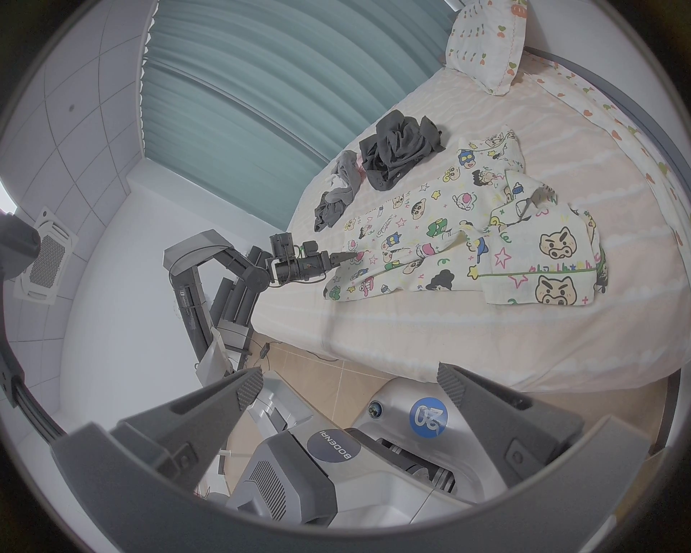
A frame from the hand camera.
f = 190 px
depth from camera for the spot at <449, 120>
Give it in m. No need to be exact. About 0.43m from the camera.
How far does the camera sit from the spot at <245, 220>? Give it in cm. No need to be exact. 261cm.
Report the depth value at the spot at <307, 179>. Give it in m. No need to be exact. It's 1.94m away.
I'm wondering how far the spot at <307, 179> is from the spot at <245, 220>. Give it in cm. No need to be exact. Somewhere around 131cm.
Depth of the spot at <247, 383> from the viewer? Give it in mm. Somewhere near 73mm.
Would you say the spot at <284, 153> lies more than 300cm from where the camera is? no
